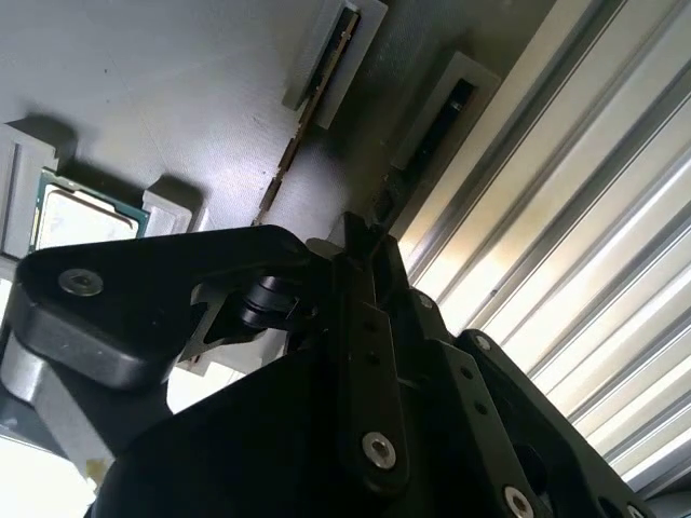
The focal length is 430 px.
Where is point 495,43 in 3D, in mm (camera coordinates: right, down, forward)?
(47, -67, 133)

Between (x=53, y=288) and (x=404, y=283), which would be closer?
(x=53, y=288)

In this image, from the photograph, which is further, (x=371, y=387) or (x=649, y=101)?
(x=649, y=101)

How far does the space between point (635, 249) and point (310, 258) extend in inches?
5.45

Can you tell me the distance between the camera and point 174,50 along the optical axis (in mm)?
133

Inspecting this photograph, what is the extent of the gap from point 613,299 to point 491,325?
0.053 meters

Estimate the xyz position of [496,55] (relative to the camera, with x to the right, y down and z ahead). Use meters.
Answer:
(0.048, -0.065, 0.135)

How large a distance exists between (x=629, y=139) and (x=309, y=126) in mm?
114

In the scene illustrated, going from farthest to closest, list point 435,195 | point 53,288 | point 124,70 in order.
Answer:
point 435,195
point 124,70
point 53,288

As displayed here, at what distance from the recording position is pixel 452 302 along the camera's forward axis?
185mm

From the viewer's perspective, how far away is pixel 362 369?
77mm

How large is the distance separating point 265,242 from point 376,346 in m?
0.042

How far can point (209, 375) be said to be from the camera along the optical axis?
0.205m

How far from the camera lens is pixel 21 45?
0.436ft

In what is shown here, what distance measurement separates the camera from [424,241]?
6.74 inches

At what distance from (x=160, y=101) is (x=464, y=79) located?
9.7cm

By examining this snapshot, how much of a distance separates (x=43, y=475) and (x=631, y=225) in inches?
12.62

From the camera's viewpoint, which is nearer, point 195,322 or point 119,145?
point 195,322

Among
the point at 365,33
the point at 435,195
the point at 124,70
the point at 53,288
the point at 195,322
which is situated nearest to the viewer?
the point at 53,288

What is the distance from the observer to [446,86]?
0.117 meters

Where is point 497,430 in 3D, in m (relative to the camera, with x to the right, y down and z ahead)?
(0.027, 0.031, 0.076)

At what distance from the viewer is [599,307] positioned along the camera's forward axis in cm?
18.5

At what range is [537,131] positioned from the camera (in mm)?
150
